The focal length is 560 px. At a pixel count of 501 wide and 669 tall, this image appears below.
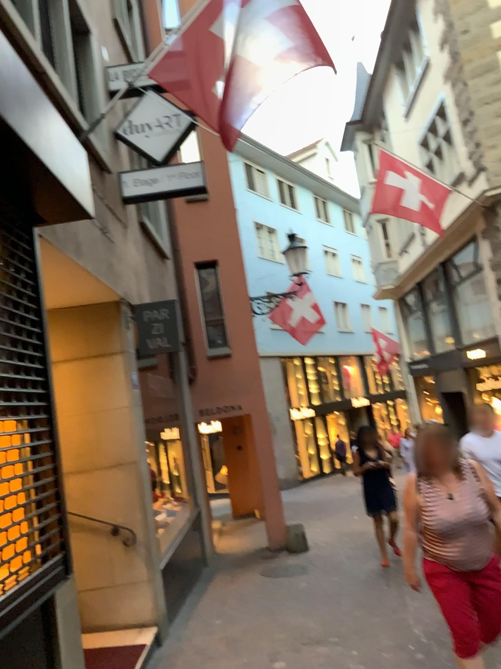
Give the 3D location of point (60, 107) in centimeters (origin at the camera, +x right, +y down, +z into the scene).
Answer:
(-102, -118, 300)

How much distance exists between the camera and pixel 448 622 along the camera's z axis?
3.01 metres

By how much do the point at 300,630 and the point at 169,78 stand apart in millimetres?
4565

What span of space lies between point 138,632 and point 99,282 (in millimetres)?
2721

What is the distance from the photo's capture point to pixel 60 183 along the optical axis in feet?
9.10

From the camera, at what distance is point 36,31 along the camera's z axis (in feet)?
12.1

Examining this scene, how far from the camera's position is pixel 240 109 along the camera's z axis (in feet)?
12.5

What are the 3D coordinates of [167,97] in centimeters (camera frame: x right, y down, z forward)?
(-66, -183, 446)

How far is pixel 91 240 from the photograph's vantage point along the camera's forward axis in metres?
4.34

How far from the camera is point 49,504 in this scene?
277 centimetres

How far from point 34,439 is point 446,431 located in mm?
2214

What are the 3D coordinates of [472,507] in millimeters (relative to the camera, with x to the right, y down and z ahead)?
(1184, 953, 2971)

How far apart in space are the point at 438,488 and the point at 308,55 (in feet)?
9.68

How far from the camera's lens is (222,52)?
432 centimetres

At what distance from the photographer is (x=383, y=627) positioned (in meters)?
4.37

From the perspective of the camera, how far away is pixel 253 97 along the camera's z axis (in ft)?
12.3
